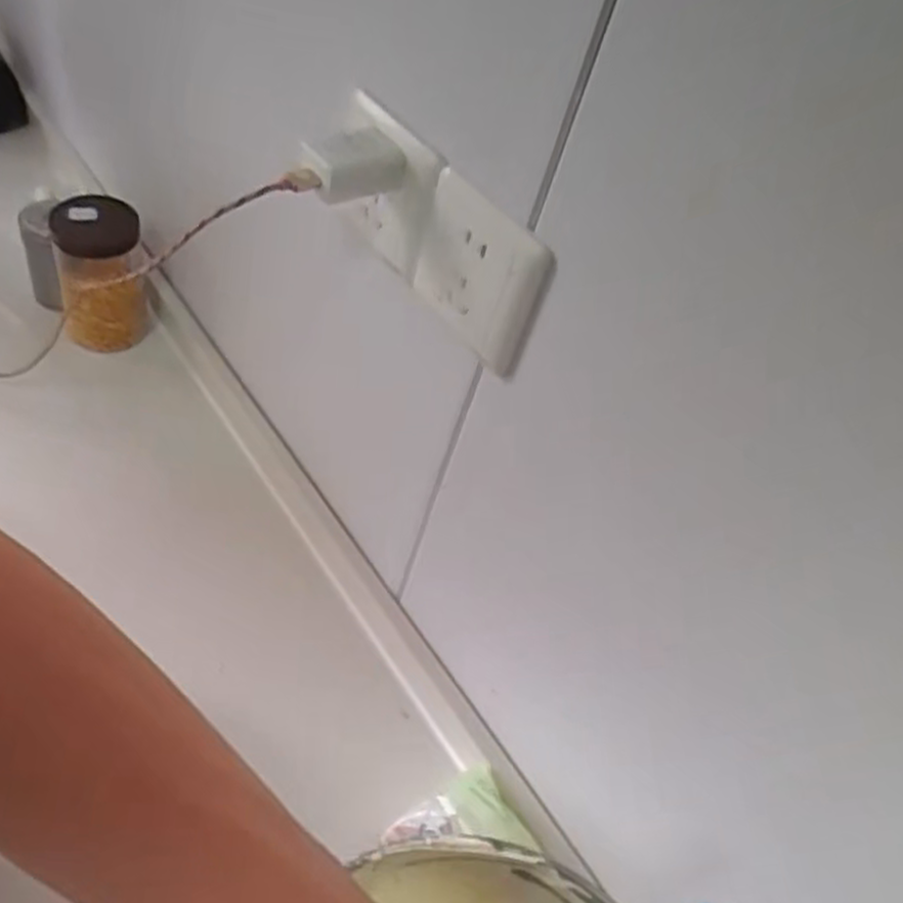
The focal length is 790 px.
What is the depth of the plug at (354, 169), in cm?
43.6
